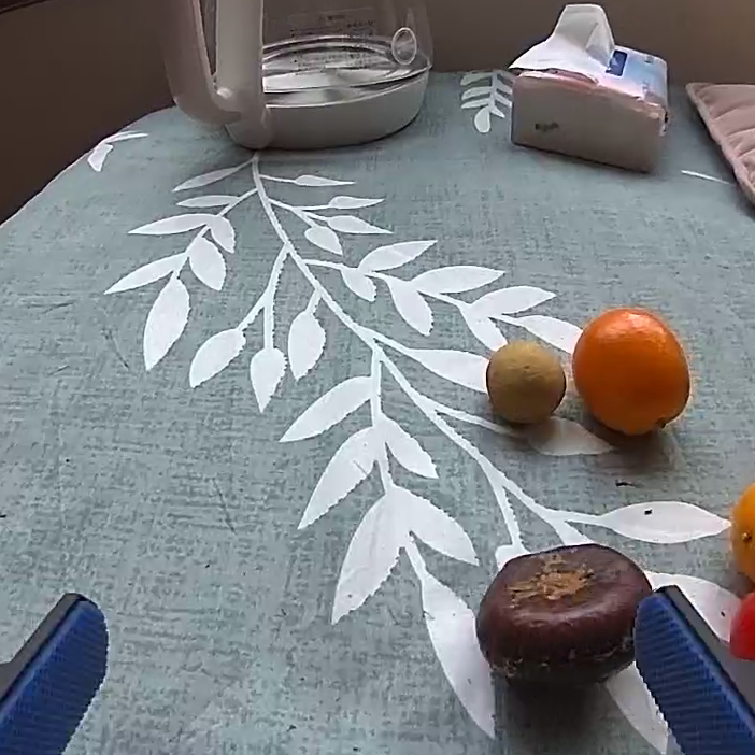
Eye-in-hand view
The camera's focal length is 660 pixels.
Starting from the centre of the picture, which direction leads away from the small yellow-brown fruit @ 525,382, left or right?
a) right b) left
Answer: b)
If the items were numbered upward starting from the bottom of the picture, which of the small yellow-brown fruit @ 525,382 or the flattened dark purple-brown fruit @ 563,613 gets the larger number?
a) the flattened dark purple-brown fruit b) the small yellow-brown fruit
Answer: b)
